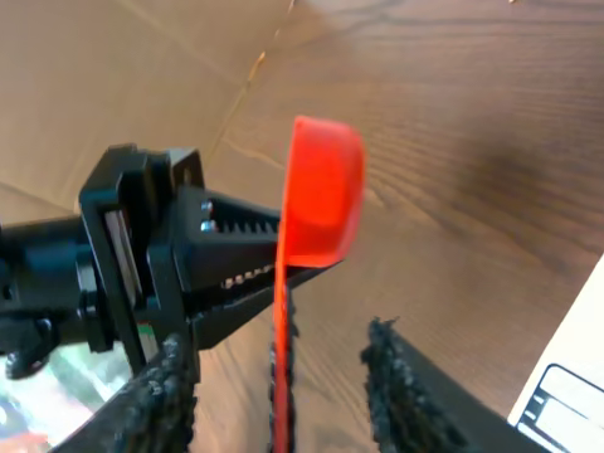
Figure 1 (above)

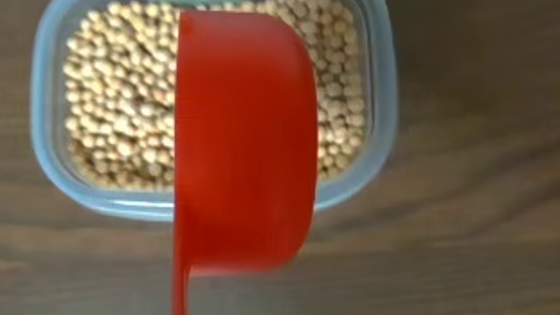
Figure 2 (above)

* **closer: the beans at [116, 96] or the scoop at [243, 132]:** The scoop
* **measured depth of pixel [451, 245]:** 31.1 centimeters
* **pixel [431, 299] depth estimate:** 30.6 centimeters
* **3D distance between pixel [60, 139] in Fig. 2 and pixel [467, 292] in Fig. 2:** 21.2 centimeters
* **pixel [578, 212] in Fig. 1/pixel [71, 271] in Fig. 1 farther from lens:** Pixel [578, 212] in Fig. 1
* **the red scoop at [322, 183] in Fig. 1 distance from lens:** 14.7 centimeters
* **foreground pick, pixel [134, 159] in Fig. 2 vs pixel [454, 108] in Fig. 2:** Pixel [134, 159] in Fig. 2
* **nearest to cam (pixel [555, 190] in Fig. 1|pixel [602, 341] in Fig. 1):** Pixel [602, 341] in Fig. 1
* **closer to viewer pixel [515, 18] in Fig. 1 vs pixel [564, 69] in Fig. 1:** Pixel [564, 69] in Fig. 1
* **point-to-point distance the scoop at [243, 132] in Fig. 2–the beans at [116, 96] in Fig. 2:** 17.9 centimeters
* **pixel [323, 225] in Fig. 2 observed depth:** 31.4 centimeters
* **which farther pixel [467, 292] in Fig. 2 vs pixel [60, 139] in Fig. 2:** Pixel [467, 292] in Fig. 2
